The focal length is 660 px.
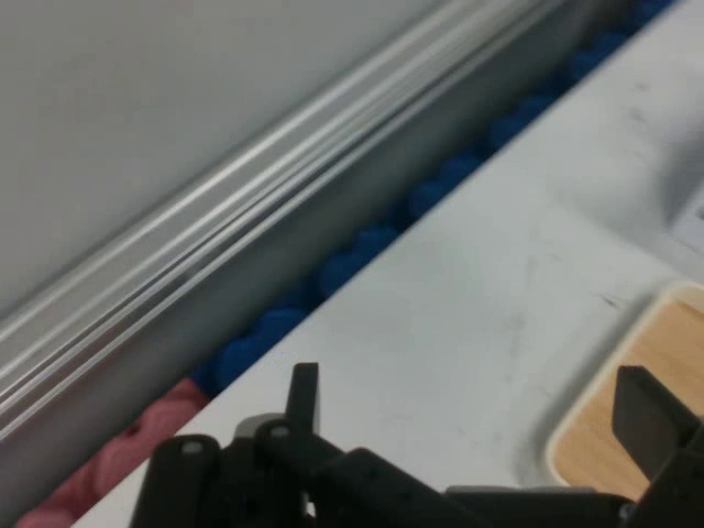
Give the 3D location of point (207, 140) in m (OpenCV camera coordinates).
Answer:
(-0.128, -0.109, 0.589)

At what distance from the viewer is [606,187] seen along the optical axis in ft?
1.82

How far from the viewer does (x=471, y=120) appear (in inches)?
36.48

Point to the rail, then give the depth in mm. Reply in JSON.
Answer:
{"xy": [219, 261], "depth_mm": 617}

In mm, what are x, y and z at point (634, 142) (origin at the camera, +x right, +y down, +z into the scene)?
(242, -104, 577)

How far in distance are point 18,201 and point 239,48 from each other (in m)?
0.21

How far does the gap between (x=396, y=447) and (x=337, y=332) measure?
9.6 centimetres

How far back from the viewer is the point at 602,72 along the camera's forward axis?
62.1cm

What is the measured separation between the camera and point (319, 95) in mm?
643

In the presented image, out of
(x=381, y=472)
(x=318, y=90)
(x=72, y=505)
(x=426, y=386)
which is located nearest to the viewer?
(x=381, y=472)

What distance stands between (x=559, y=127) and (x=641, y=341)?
207mm

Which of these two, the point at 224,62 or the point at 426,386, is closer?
the point at 426,386

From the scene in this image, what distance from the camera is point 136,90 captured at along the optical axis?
19.82 inches

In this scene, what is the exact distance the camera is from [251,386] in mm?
486

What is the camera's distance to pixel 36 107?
17.78 inches

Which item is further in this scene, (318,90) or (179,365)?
(179,365)

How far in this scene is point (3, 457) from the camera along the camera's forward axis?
62.2 cm

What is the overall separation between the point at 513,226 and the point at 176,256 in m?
0.28
